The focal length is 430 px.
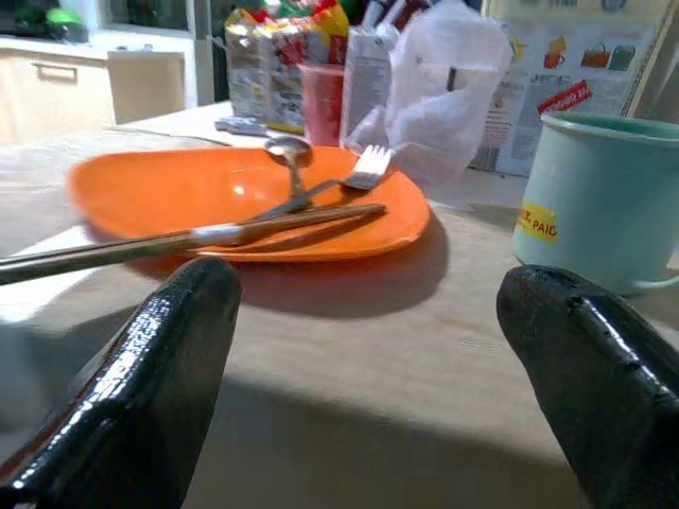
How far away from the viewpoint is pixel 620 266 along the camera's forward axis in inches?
8.17

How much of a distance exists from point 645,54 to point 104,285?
0.432 metres

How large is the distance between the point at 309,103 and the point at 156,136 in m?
0.166

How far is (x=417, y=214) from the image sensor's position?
10.53 inches

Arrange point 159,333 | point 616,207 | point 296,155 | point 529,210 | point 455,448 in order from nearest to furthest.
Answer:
point 159,333
point 455,448
point 616,207
point 529,210
point 296,155

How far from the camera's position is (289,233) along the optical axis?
233mm

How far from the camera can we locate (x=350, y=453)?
14.5cm

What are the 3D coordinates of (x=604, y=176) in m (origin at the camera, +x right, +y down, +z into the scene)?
(0.122, -0.035, 0.197)

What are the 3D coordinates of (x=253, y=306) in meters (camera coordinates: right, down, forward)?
(-0.038, 0.023, 0.183)

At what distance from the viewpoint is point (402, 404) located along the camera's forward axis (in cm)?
14.1

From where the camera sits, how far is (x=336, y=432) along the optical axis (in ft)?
0.466

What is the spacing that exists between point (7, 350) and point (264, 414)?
0.342 feet

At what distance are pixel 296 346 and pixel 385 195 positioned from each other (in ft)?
0.583

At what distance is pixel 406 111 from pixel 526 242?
0.487 feet

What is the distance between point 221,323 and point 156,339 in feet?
0.073

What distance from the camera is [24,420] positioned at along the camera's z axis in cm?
18.7

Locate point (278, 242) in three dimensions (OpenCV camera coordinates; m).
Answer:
(-0.032, -0.005, 0.220)

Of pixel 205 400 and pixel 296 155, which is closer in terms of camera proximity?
pixel 205 400

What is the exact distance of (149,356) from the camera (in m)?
0.061

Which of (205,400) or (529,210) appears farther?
(529,210)

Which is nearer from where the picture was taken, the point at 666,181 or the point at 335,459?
the point at 335,459

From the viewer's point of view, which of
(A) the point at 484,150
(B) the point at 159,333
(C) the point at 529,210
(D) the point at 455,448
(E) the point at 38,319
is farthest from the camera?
(A) the point at 484,150

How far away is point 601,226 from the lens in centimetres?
20.5
